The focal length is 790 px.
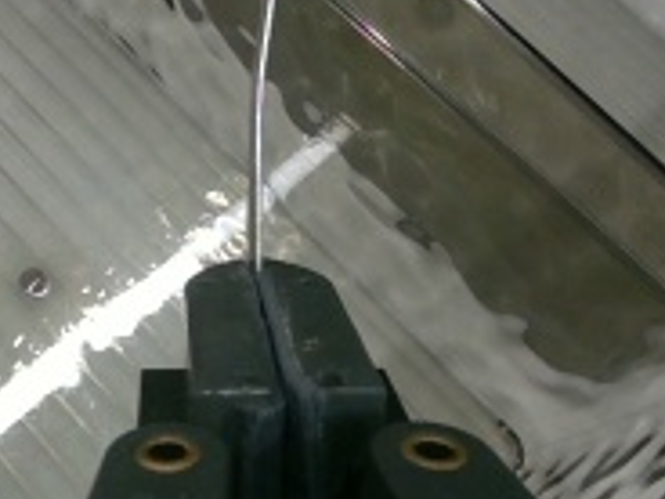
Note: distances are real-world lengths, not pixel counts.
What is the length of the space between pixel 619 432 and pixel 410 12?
0.112 metres

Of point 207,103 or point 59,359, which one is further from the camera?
point 207,103

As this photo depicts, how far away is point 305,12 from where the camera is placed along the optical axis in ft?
0.625

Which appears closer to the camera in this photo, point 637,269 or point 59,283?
point 637,269

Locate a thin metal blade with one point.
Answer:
[262, 110]

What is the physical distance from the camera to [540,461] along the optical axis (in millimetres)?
225

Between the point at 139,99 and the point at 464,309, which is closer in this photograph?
the point at 464,309

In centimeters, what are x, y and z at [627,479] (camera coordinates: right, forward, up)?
(5.9, 17.3, -4.7)

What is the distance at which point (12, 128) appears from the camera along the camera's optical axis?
8.87 inches

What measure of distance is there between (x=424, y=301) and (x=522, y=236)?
0.047m

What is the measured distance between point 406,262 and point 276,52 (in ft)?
0.220

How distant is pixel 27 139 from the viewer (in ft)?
0.739

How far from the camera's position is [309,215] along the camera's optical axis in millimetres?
240

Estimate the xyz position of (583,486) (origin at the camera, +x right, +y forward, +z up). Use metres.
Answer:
(0.055, 0.187, -0.053)

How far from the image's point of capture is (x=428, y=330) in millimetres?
234

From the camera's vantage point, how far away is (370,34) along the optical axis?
0.599 feet

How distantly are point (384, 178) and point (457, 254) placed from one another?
0.026 metres

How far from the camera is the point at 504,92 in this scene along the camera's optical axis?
0.652 feet
